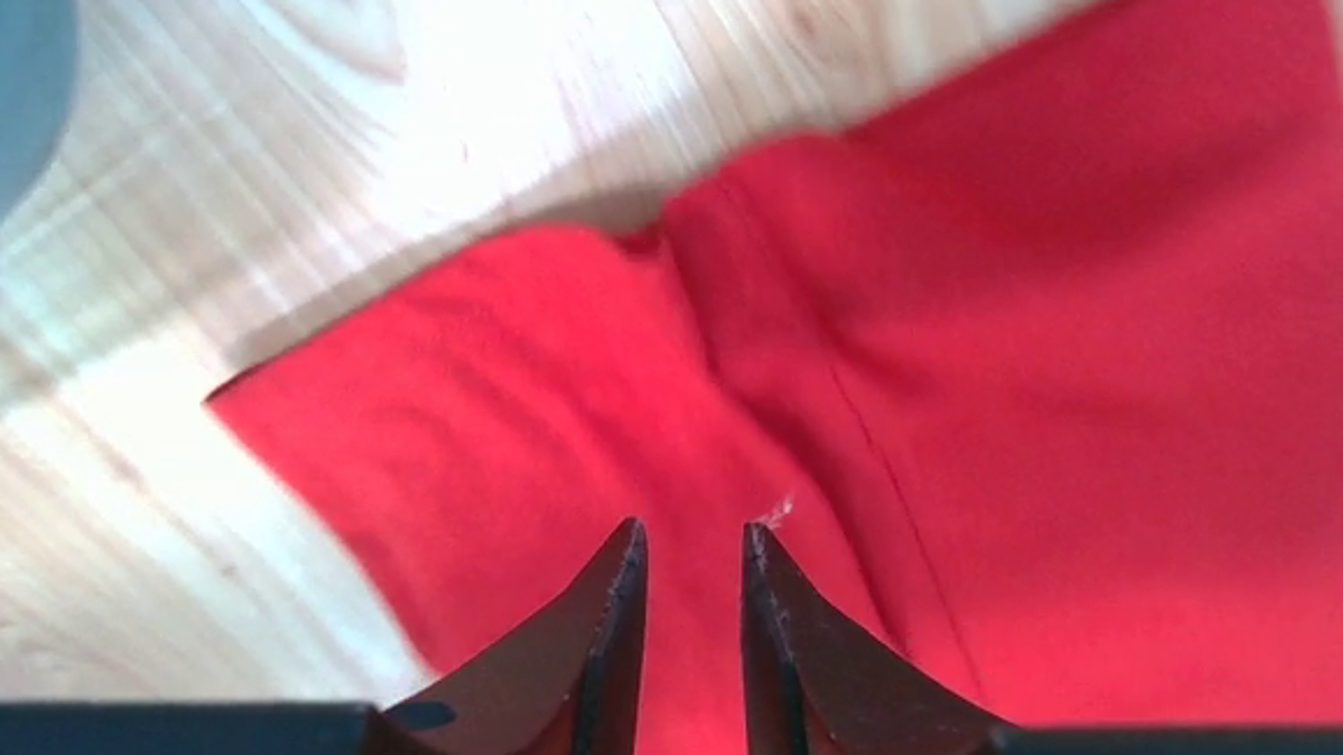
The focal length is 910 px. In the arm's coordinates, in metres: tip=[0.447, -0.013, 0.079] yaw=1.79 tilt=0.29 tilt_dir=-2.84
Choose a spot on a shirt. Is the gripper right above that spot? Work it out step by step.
Shirt: pixel (1056, 282)
Spot straight below the gripper: (701, 377)
Offset right in the image ≈ 0.069 m
Offset up in the image ≈ 0.027 m
Image right, in the arm's axes = (cos(yaw), sin(yaw)) = (cos(1.79), sin(1.79)) = (-0.217, 0.976)
Image up, in the arm's axes = (-sin(yaw), cos(yaw)) = (-0.976, -0.217)
Move = offset right × image right + offset up × image up = 0.069 × (-0.217, 0.976) + 0.027 × (-0.976, -0.217) = (-0.041, 0.061) m
Goal = tip + move = (0.447, -0.013) + (-0.041, 0.061) = (0.406, 0.048) m
Distance to move = √((-0.041)² + 0.061²) = 0.073 m
Lined up (within 0.02 m)? 0.073 ≥ 0.02, so no
